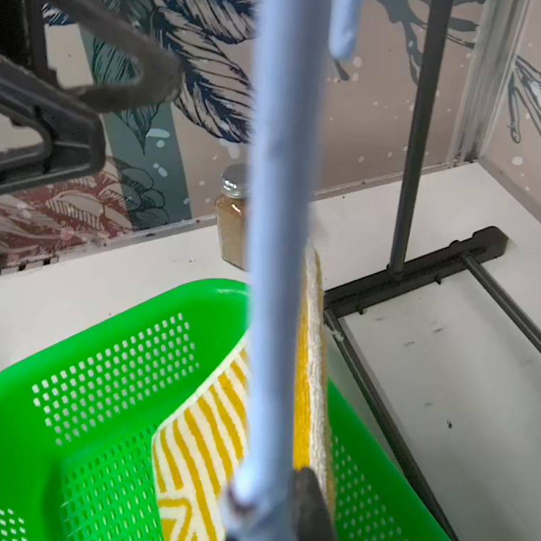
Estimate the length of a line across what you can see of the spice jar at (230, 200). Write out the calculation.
True size ≈ 11.6 cm
Endpoints: (229, 263), (232, 164)
Size in the image = √((232 − 229)² + (263 − 164)²) = 99 px
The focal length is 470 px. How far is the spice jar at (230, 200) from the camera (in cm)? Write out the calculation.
Distance from the camera = focal length × true size ÷ size in the image = 470 × 11.6 ÷ 99 = 55.1 cm
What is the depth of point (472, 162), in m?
0.763
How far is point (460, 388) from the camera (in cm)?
46.1
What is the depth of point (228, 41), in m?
0.575
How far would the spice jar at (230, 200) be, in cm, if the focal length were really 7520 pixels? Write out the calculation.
Distance from the camera = focal length × true size ÷ size in the image = 7520 × 11.6 ÷ 99 = 881.1 cm
